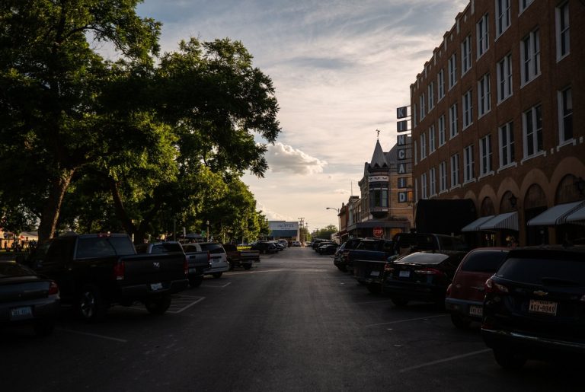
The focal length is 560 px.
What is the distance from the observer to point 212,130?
2295 cm

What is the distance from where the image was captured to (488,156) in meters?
29.8

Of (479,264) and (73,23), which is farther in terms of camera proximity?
(73,23)

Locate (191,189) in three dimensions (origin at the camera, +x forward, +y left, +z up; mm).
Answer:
(34438, 6245, 377)

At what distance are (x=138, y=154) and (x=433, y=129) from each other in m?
24.7

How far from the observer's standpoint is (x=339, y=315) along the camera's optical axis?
12602 millimetres

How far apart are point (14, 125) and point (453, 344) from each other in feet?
59.5

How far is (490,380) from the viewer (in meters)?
6.60

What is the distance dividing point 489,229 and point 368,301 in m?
14.0

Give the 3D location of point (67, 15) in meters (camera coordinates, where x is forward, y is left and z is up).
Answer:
(20.58, 8.32, 6.67)

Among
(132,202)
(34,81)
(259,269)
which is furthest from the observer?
(132,202)

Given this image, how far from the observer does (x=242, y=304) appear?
14797 millimetres

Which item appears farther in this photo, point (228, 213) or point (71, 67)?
point (228, 213)

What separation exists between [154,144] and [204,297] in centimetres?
869

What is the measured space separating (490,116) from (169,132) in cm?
1634

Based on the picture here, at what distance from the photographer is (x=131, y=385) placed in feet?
20.9

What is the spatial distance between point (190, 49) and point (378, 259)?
42.9ft

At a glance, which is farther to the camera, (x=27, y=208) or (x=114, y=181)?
(x=27, y=208)

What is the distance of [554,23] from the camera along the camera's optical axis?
2158 centimetres

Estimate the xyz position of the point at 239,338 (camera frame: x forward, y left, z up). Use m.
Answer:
(9.51, 0.90, -2.43)

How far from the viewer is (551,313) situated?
6305 mm

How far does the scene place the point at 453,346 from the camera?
8859 millimetres

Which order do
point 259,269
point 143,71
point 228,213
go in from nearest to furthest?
point 143,71 → point 259,269 → point 228,213
